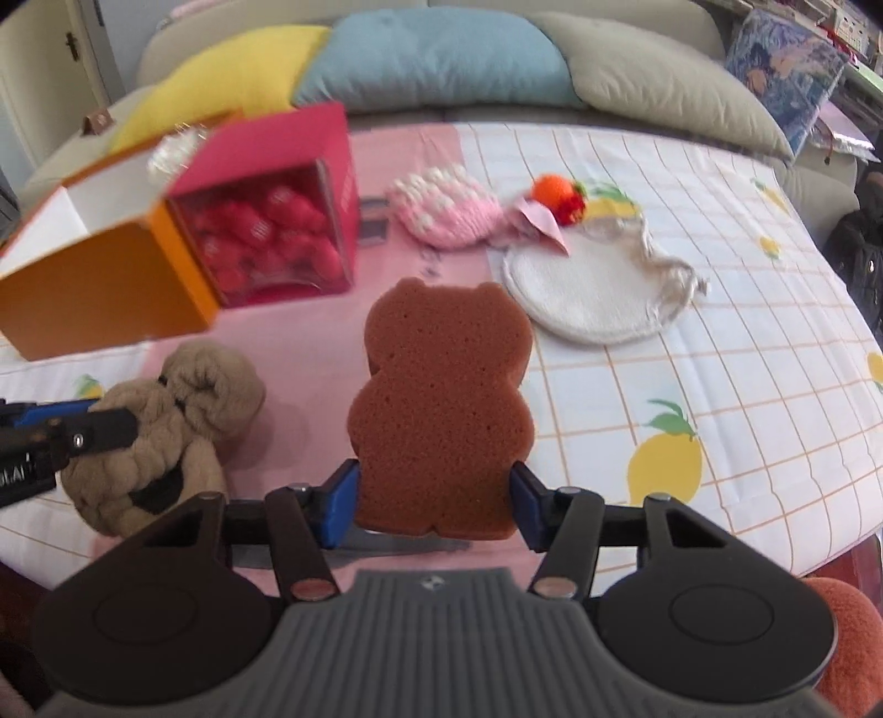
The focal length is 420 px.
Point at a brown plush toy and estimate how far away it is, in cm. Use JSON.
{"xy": [207, 397], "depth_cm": 18.9}
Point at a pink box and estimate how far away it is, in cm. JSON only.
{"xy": [265, 202], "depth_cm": 24.6}
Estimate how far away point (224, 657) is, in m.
0.039
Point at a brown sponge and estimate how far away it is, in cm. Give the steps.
Pixel: (440, 422)
Opposite edges: (352, 404), (529, 413)
Apparent span = √((529 − 352)² + (413 − 404)²) = 177 px
Physical span ≈ 6.2 cm
Depth = focal length × physical span / apparent span = 420 × 6.2 / 177 = 14.7 cm
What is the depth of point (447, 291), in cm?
16.3
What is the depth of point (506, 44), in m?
0.473
